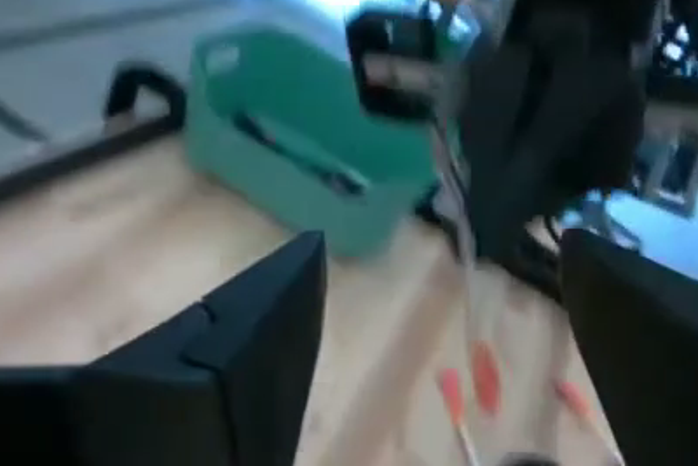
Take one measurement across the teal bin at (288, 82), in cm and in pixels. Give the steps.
Real span: about 25.9 cm
Edges: (192, 65), (412, 204)
Span in the image = sqrt((412 - 192)^2 + (204 - 65)^2) = 260 px
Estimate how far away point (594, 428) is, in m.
0.53
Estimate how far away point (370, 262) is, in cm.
59.2
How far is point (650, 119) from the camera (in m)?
0.20
